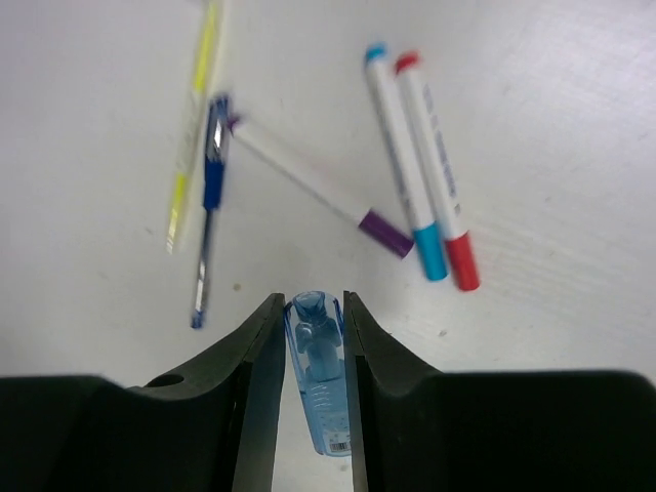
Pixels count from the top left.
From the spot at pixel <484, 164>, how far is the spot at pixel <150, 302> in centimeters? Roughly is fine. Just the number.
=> 23
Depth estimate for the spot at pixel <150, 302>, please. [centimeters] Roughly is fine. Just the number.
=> 27
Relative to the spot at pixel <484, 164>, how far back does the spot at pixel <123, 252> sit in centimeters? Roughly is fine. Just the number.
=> 7
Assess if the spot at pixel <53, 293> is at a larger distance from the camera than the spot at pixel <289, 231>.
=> yes
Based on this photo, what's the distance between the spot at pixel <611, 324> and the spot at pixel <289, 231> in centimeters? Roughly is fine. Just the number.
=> 18
